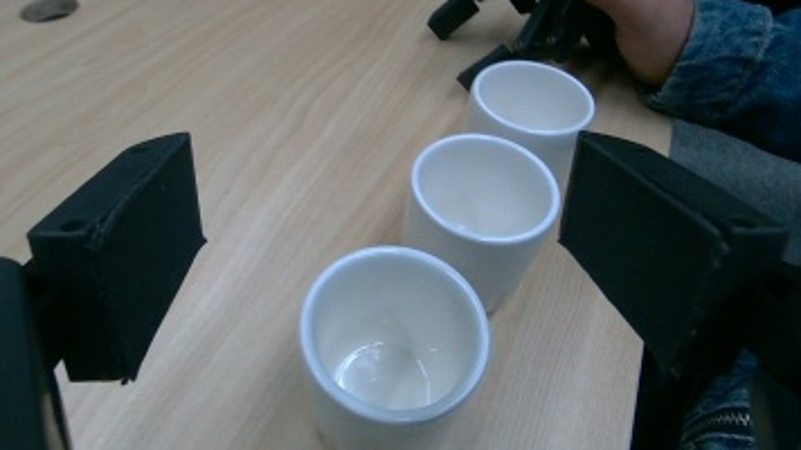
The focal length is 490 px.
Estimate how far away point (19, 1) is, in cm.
44.7
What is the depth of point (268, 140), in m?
0.327
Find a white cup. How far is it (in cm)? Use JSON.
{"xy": [394, 325], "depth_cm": 21.0}
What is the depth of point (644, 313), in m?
0.082
